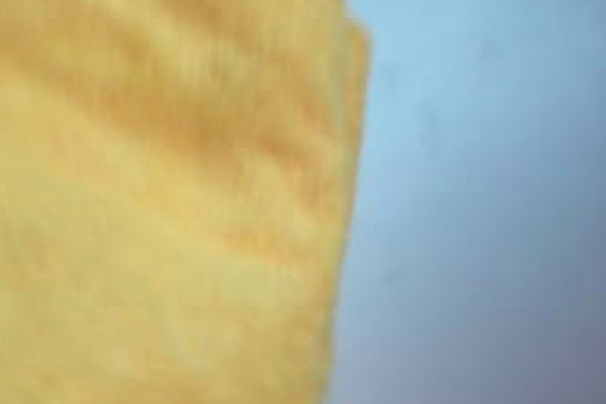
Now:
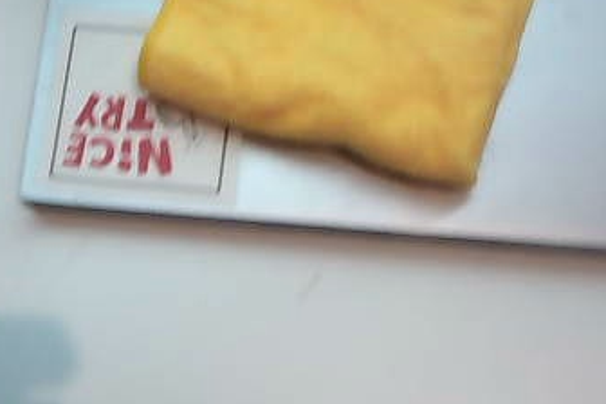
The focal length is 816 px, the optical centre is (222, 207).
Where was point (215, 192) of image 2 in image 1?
out of view
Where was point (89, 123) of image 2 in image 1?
out of view
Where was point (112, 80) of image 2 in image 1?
out of view
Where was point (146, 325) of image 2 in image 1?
out of view
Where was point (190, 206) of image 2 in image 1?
out of view
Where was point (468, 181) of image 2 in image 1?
out of view
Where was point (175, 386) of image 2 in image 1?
out of view
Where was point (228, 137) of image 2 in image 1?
out of view
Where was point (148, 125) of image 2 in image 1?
out of view
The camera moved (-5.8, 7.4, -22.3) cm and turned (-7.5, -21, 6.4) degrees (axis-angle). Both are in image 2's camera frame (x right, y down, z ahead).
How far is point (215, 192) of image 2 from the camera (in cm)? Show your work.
Same point in image 1: out of view, so can't triangulate
Depth by eye ≈ 36.1 cm
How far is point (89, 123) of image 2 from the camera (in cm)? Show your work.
Same point in image 1: out of view, so can't triangulate
Depth by eye ≈ 37.2 cm
